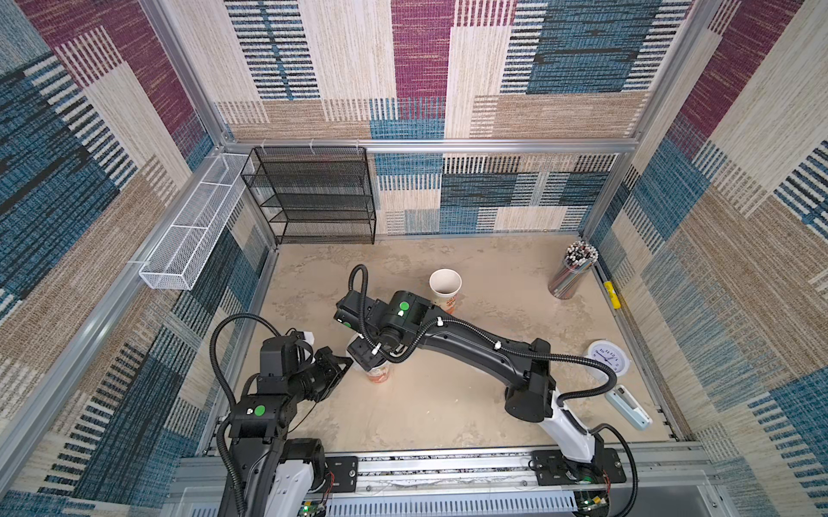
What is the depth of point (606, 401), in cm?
85.1
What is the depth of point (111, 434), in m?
0.606
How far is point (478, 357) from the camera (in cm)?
49.9
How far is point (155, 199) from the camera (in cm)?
72.2
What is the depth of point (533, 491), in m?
0.738
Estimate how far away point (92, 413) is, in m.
0.571
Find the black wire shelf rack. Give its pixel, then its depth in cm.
(307, 194), 112.5 cm
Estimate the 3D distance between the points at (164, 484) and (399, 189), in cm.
98.3
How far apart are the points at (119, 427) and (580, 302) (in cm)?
118.2
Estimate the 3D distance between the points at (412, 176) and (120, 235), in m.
0.750
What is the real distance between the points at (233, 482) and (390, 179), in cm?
88.4
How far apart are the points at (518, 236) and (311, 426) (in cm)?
92.7
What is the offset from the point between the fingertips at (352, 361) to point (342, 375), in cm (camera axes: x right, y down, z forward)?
-0.4, 0.7, -7.9
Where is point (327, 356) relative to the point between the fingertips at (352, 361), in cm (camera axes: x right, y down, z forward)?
-3.1, -3.5, -9.5
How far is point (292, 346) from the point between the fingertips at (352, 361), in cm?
19.8
